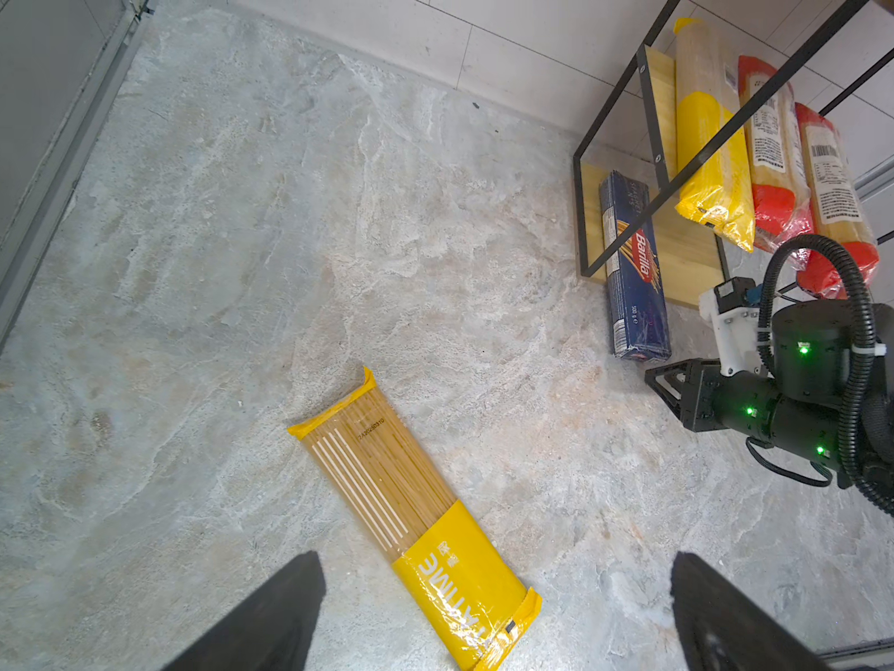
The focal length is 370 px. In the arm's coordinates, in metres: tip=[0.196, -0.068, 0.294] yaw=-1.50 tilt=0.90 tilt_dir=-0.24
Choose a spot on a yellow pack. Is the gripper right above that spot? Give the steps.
Yellow pack: at (407, 511)
Where the gripper would land: (390, 525)
Error right in the image ≈ 0.014 m
Error up in the image ≈ 0.011 m
Image right, in the arm's axes = (cos(yaw), sin(yaw)) = (cos(-1.50), sin(-1.50)) = (0.071, -0.997)
Image up, in the arm's axes = (-sin(yaw), cos(yaw)) = (0.997, 0.071)
Move = error right * image right + error up * image up = 0.014 * (0.071, -0.997) + 0.011 * (0.997, 0.071) = (0.012, -0.013) m
Goal = tip + move = (0.196, -0.068) + (0.012, -0.013) = (0.208, -0.081) m
Length of the move = sqrt(0.012^2 + (-0.013)^2) = 0.018 m
Lined up (within 0.02 m)? 0.018 < 0.02, so yes
